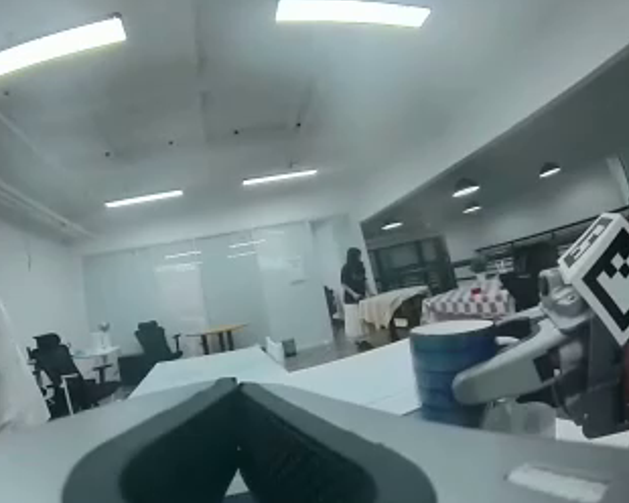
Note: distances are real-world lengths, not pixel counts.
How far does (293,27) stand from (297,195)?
3.726 metres

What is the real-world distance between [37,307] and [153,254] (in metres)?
2.385

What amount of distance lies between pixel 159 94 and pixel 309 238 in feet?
13.180

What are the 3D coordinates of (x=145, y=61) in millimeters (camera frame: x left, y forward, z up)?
(1782, 2669, 2137)

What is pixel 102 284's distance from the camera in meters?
4.977

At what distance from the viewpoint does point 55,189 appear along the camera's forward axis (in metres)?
4.174

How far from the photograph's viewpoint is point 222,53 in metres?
2.995

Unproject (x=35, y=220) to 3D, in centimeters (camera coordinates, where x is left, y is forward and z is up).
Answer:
(444.9, 361.4, 47.4)

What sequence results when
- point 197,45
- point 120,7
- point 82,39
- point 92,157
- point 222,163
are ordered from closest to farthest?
point 82,39 < point 120,7 < point 197,45 < point 92,157 < point 222,163

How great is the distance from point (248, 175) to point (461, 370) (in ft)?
20.397

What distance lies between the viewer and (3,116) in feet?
5.580

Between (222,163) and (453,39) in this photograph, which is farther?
(222,163)

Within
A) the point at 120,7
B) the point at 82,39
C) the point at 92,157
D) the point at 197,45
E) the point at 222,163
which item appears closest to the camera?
the point at 82,39

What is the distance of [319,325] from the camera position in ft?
20.391

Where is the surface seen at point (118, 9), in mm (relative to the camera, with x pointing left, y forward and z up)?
(1651, 1911, 2240)

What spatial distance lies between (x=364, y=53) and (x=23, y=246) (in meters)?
5.598

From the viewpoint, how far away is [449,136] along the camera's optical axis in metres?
4.329

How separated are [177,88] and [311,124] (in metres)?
2.617

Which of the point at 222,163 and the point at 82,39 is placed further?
the point at 222,163

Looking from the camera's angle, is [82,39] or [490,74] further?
[490,74]

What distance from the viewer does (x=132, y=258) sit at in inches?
205.97

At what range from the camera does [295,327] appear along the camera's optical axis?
603.7cm

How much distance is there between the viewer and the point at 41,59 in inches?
49.77
